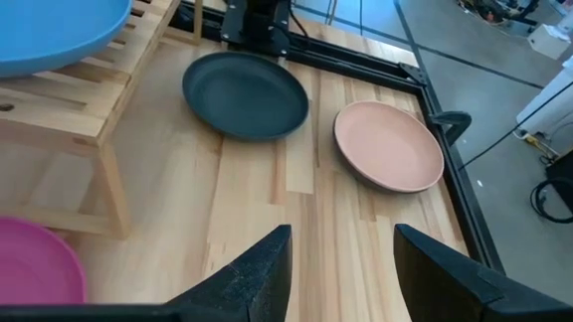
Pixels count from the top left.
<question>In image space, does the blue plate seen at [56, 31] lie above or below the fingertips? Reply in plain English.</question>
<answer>The blue plate seen at [56, 31] appears above the fingertips in the shot.</answer>
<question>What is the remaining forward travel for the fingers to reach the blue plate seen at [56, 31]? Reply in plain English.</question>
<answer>The approach-axis offset between the TCP and the blue plate seen at [56, 31] is 17.4 centimetres.</answer>
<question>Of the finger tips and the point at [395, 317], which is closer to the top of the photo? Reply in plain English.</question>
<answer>The finger tips are closer to the top edge than the point at [395, 317].</answer>
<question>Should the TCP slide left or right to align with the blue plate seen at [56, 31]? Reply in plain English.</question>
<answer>With the gripper as reference, the blue plate seen at [56, 31] sits to the left.</answer>
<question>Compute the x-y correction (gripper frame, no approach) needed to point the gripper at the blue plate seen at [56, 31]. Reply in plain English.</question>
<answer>Aligning the claw with the blue plate seen at [56, 31] in the gripper's own frame takes 21.1 centimetres to the left and 7.7 centimetres up.</answer>
